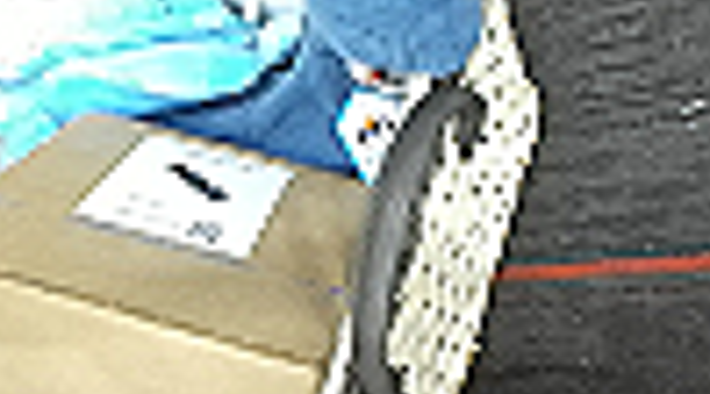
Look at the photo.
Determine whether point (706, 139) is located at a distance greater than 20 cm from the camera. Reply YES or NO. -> YES
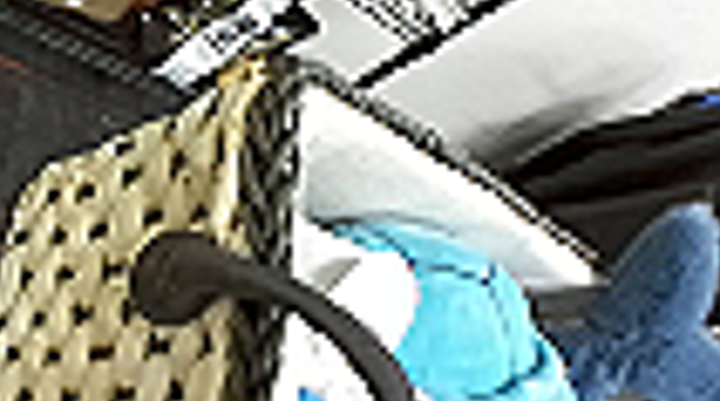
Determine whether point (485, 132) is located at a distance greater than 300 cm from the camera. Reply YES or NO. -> NO
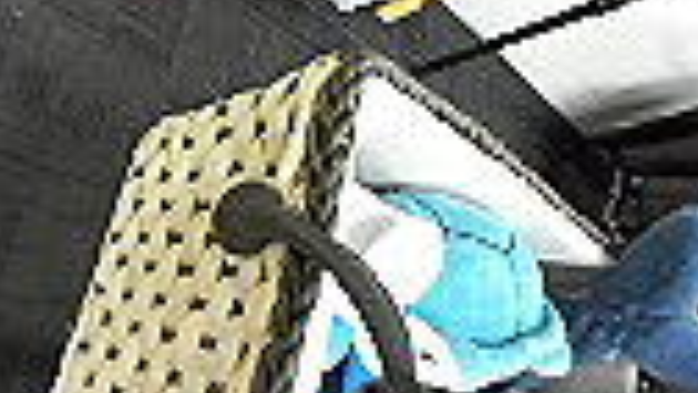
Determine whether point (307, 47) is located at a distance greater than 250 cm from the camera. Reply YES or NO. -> NO
